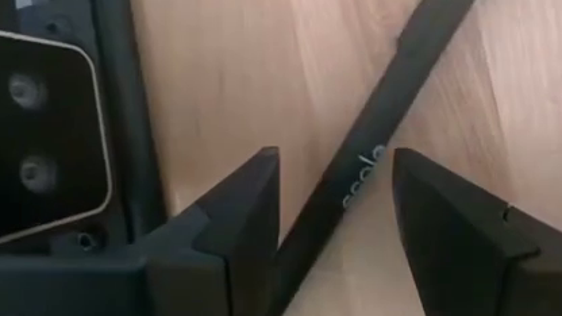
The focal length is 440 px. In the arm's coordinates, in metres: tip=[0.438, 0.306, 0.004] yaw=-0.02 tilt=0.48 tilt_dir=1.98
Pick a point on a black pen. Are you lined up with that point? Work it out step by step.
Black pen: at (400, 100)
Where the gripper would land: (341, 172)
Error right in the image ≈ 0.015 m
Error up in the image ≈ 0.018 m
Image right, in the arm's axes = (cos(yaw), sin(yaw)) = (cos(-0.02), sin(-0.02)) = (1.000, -0.020)
Image up, in the arm's axes = (-sin(yaw), cos(yaw)) = (0.020, 1.000)
Move = error right × image right + error up × image up = 0.015 × (1.000, -0.020) + 0.018 × (0.020, 1.000) = (0.015, 0.018) m
Goal = tip + move = (0.438, 0.306) + (0.015, 0.018) = (0.453, 0.324) m
Distance to move = √(0.015² + 0.018²) = 0.023 m
Lined up (within 0.02 m)? 0.023 ≥ 0.02, so no
